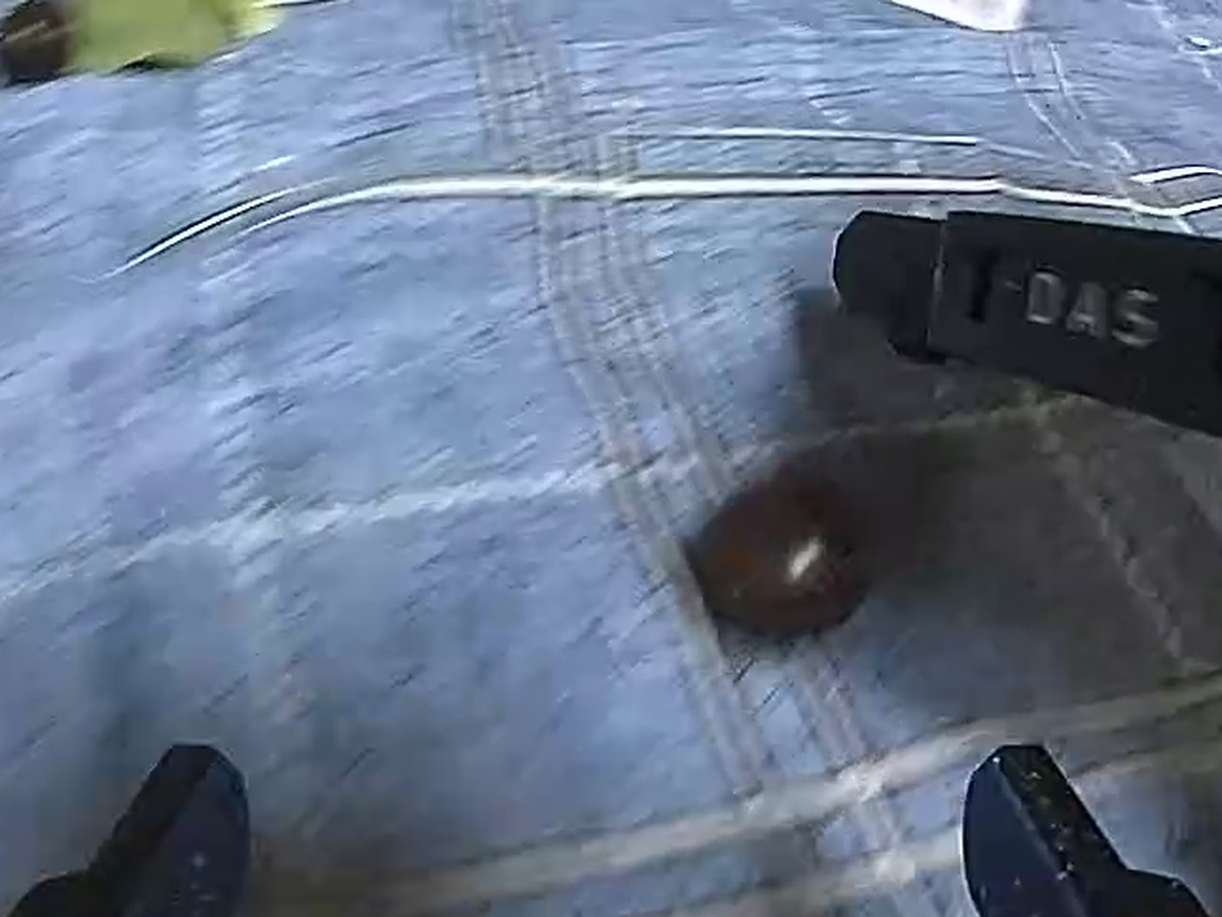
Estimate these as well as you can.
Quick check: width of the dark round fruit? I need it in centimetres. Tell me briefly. Something like 2.7 cm.
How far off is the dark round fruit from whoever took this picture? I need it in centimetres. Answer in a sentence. That's 17.8 cm.
